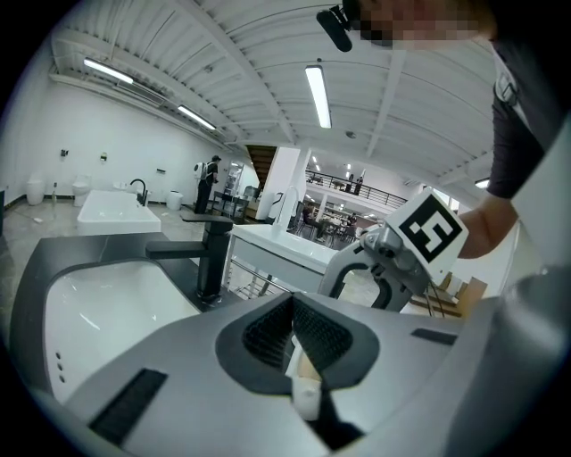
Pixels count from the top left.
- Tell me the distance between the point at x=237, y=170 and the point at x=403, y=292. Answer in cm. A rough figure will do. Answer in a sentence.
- The point at x=237, y=170 and the point at x=403, y=292 are 579cm apart.
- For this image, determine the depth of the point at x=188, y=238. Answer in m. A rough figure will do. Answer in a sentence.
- The point at x=188, y=238 sits 2.07m from the camera.
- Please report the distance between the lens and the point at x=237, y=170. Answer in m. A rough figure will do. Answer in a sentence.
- The range from the camera to the point at x=237, y=170 is 4.95m.
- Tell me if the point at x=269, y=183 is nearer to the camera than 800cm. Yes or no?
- yes
